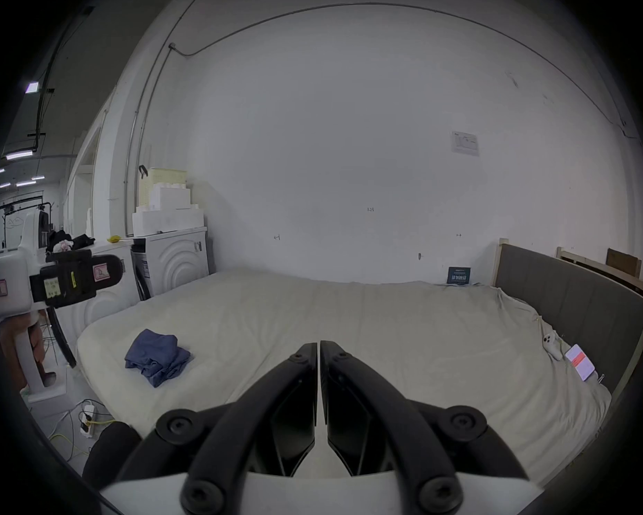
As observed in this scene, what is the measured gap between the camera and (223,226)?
1.485 metres

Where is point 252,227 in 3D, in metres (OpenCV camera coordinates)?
(-0.519, -0.226, 1.420)

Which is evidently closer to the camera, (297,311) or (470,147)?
(297,311)

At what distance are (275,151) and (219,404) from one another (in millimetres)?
1456

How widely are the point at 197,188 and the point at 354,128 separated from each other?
1408mm

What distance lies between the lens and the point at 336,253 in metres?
1.308

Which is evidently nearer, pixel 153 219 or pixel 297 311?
pixel 297 311

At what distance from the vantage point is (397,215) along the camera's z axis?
1.174m

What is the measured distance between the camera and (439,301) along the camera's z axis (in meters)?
0.871

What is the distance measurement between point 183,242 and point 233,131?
978mm

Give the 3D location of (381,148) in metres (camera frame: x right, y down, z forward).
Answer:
(0.387, -0.703, 1.111)

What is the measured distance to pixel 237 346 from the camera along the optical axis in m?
0.563

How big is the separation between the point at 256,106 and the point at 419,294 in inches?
70.58

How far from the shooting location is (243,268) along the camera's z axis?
4.791ft

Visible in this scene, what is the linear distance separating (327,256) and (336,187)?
46.2cm

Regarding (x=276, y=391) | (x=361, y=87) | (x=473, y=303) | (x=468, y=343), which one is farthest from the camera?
(x=361, y=87)

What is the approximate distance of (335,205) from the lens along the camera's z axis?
1253 millimetres

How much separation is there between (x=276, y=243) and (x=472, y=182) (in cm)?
145.3

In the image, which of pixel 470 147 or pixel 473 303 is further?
pixel 470 147

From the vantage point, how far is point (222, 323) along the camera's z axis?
27.17 inches

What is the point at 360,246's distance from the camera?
1263mm

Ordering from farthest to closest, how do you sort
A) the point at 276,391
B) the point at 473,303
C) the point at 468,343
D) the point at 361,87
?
1. the point at 361,87
2. the point at 473,303
3. the point at 468,343
4. the point at 276,391

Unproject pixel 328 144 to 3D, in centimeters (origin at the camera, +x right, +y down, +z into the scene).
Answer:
(5.0, -76.0, 118.2)
